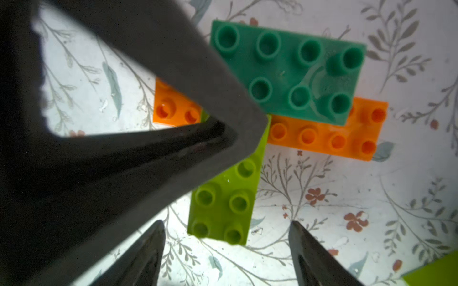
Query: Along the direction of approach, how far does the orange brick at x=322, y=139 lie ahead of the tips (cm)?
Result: 1.9 centimetres
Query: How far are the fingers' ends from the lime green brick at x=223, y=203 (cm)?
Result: 2.8 centimetres
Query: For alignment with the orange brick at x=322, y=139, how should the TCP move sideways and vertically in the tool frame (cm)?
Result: right 5.3 centimetres and up 4.8 centimetres
